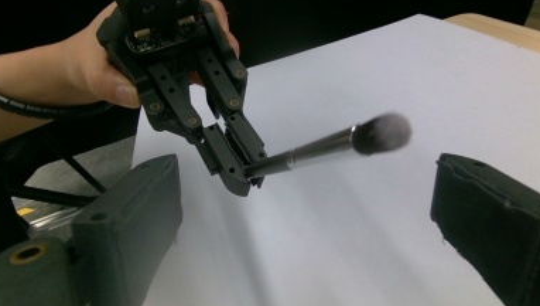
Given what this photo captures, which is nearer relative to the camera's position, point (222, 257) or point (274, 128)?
point (222, 257)

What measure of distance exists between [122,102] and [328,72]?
0.316 m

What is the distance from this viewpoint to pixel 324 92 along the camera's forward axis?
0.396 m

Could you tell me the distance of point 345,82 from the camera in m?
0.403

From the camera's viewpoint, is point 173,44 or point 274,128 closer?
point 173,44

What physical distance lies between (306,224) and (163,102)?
0.467 feet

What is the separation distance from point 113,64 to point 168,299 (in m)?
0.164

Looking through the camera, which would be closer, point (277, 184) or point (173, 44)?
point (173, 44)

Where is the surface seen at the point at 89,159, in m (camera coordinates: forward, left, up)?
(1.766, 1.020, -0.036)

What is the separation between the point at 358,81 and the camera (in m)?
0.400

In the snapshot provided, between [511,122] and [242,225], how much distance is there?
0.269 m

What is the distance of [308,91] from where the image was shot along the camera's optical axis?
1.338 feet

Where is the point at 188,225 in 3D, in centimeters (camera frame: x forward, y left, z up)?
(27.4, 7.1, -6.4)

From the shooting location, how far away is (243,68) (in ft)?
0.624

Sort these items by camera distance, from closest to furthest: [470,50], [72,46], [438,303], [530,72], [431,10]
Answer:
1. [438,303]
2. [72,46]
3. [530,72]
4. [470,50]
5. [431,10]

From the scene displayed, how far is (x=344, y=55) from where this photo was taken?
0.468 m

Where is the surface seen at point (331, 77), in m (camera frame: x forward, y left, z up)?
(0.425, -0.086, 0.105)

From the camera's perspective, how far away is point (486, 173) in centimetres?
7.3

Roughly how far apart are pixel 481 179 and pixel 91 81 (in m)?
0.199

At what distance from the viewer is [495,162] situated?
252 mm

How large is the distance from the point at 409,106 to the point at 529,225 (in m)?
0.304

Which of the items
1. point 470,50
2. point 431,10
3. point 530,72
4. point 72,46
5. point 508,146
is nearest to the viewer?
point 72,46

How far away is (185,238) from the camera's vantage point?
0.865 ft
